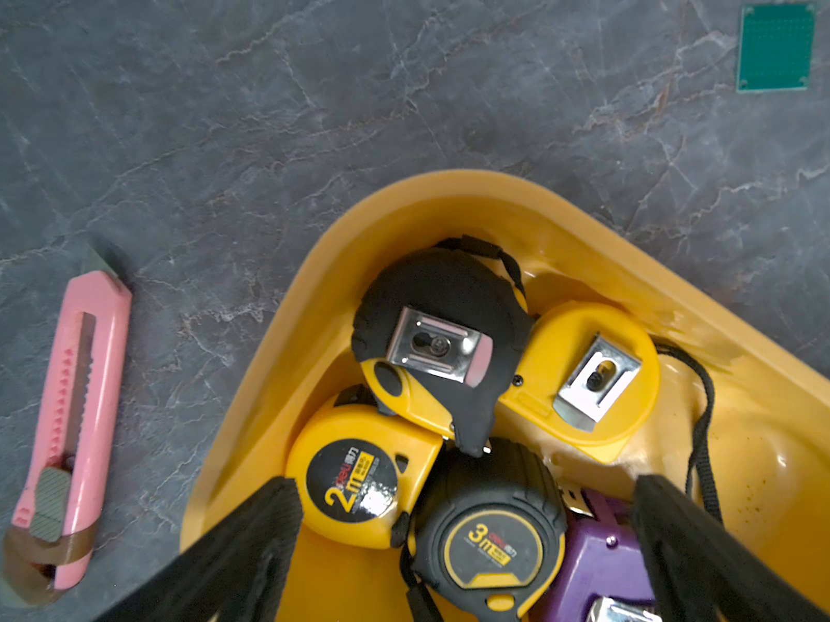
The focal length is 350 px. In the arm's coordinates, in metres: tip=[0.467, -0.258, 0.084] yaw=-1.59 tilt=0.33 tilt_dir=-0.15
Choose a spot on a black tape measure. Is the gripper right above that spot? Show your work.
Black tape measure: pixel (485, 543)
Spot straight below the gripper: (454, 438)
Offset right in the image ≈ 0.012 m
Offset up in the image ≈ -0.041 m
Image right, in the arm's axes = (cos(yaw), sin(yaw)) = (cos(-1.59), sin(-1.59)) = (-0.019, -1.000)
Image up, in the arm's axes = (-sin(yaw), cos(yaw)) = (1.000, -0.019)
Move = offset right * image right + offset up * image up = 0.012 * (-0.019, -1.000) + (-0.041) * (1.000, -0.019) = (-0.041, -0.011) m
Goal = tip + move = (0.467, -0.258) + (-0.041, -0.011) = (0.426, -0.269) m
Distance to move = sqrt((-0.041)^2 + (-0.011)^2) = 0.042 m
Lined up (within 0.02 m)? 0.042 >= 0.02, so no
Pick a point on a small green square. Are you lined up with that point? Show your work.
Small green square: pixel (779, 27)
Spot straight below the gripper: (454, 438)
Offset right in the image ≈ 0.132 m
Offset up in the image ≈ 0.147 m
Image right, in the arm's axes = (cos(yaw), sin(yaw)) = (cos(-1.59), sin(-1.59)) = (-0.019, -1.000)
Image up, in the arm's axes = (-sin(yaw), cos(yaw)) = (1.000, -0.019)
Move = offset right * image right + offset up * image up = 0.132 * (-0.019, -1.000) + 0.147 * (1.000, -0.019) = (0.144, -0.135) m
Goal = tip + move = (0.467, -0.258) + (0.144, -0.135) = (0.611, -0.393) m
Distance to move = sqrt(0.144^2 + (-0.135)^2) = 0.197 m
Lined up (within 0.02 m)? 0.197 >= 0.02, so no
